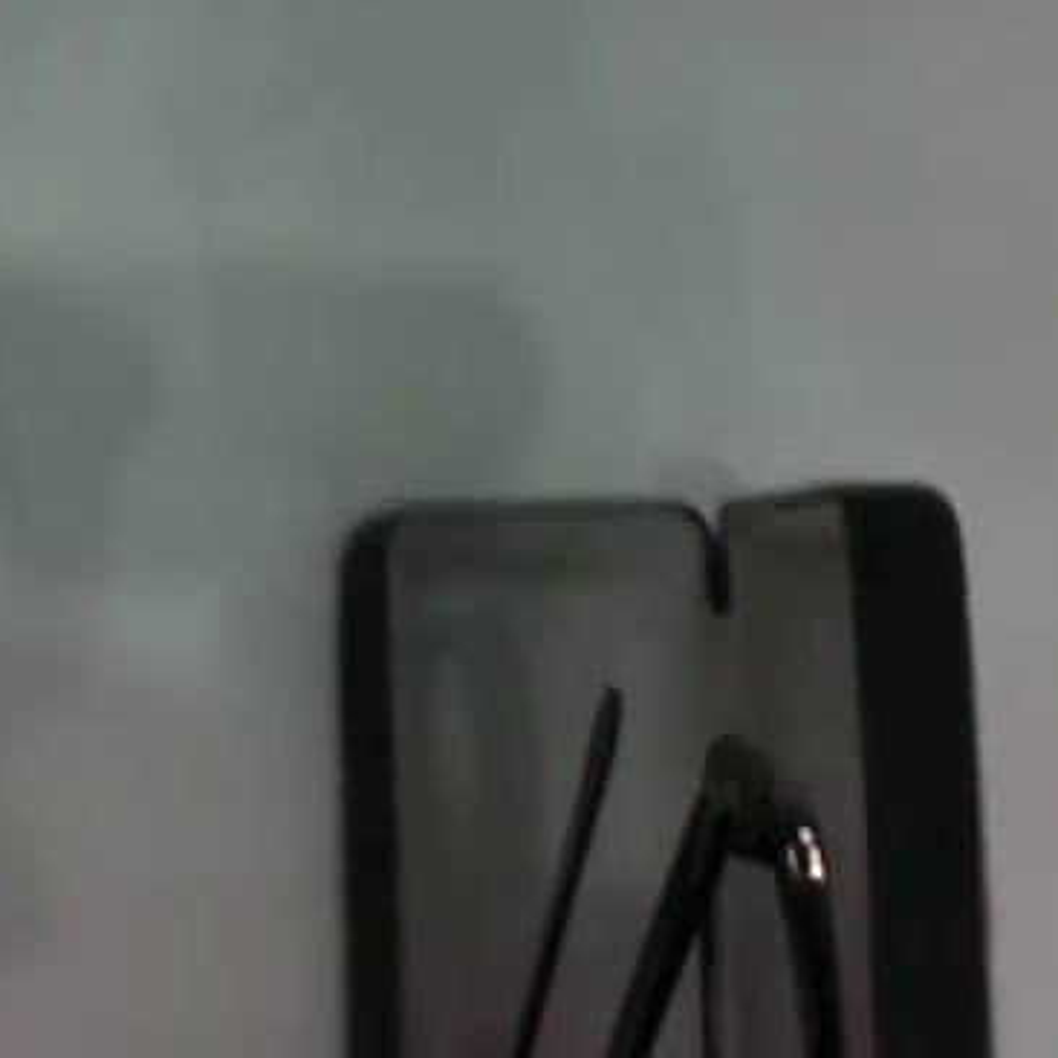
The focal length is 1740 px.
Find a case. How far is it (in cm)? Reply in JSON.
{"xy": [400, 799], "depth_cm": 27.3}
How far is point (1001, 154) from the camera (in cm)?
36.0
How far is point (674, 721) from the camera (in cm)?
29.6
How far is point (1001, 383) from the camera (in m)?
0.350
